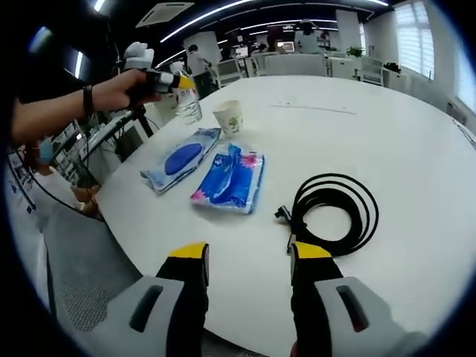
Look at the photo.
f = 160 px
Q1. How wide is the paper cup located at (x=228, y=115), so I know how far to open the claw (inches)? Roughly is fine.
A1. 2 inches

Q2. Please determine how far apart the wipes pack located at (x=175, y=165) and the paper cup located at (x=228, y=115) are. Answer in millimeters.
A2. 168 millimeters

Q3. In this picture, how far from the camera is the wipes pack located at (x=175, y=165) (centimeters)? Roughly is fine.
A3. 34 centimeters

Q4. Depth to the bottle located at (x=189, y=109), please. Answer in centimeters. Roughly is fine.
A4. 36 centimeters

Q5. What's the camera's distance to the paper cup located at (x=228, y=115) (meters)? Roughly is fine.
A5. 0.34 meters

